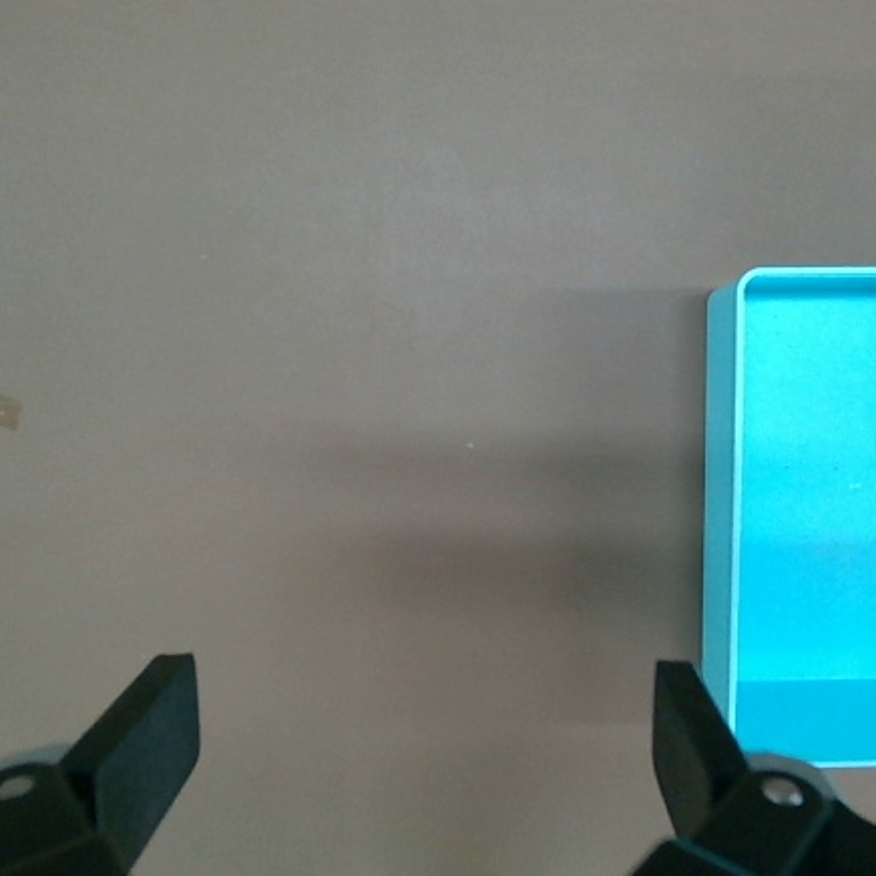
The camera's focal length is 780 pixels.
Sideways move to line up with the empty bin at (720, 495), please. Round it.
Roughly 17 cm to the right.

What distance along the pointing axis separates the jaws from the empty bin at (720, 495)? Round it.
I'd say 36 cm.

